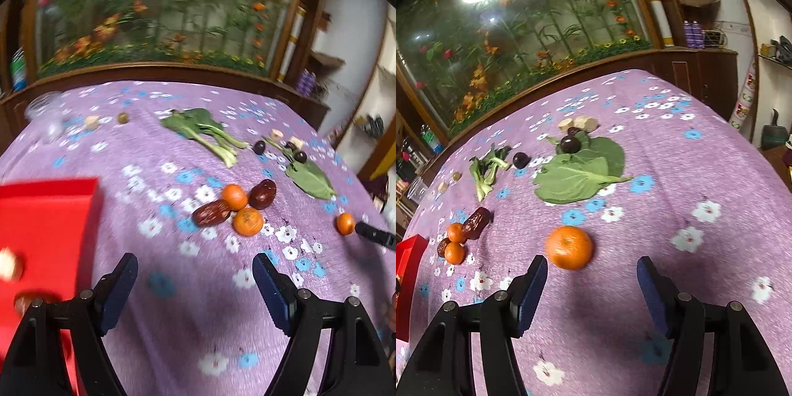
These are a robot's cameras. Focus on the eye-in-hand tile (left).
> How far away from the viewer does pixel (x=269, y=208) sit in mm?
I'd estimate 242 mm.
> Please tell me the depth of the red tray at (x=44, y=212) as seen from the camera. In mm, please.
The camera is 175 mm from the red tray at (x=44, y=212).
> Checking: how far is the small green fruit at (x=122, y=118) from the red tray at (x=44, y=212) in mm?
Around 232 mm, point to point.
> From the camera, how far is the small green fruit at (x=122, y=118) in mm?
Roughly 322 mm.
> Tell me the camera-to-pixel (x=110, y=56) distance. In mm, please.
854 mm or so.
